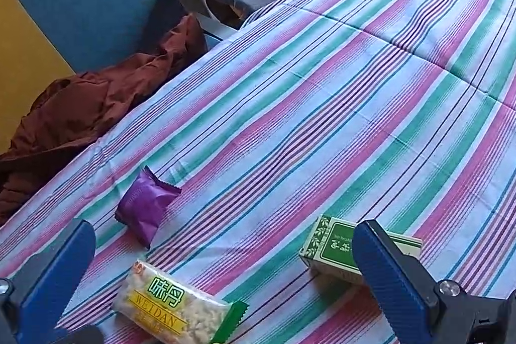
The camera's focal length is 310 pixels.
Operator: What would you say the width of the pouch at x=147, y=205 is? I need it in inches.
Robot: roughly 1.7 in
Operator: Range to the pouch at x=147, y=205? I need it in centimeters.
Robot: roughly 26.3 cm
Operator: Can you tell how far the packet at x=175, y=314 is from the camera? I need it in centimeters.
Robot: roughly 19.1 cm
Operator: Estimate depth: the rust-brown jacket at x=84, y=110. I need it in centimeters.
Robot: roughly 49.0 cm
